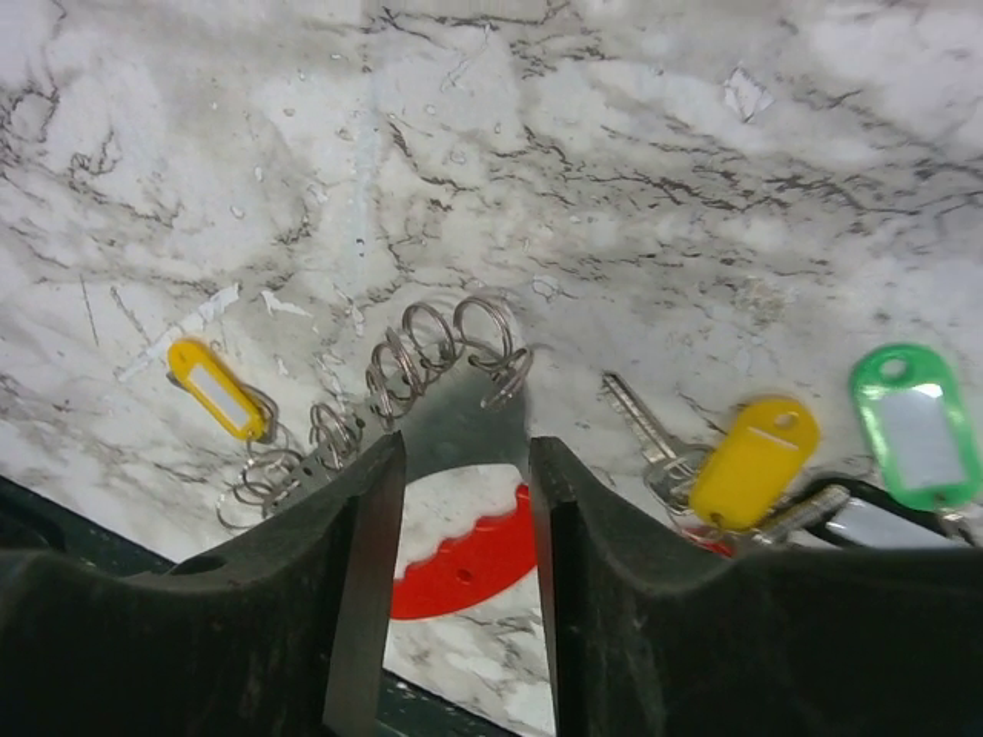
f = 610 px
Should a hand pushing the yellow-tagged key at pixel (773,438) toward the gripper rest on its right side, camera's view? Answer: Yes
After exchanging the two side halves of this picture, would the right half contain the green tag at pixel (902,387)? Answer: No
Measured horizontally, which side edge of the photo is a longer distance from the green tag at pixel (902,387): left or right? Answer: Left
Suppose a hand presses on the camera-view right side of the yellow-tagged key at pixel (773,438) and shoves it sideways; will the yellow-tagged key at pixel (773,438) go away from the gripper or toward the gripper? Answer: Toward the gripper
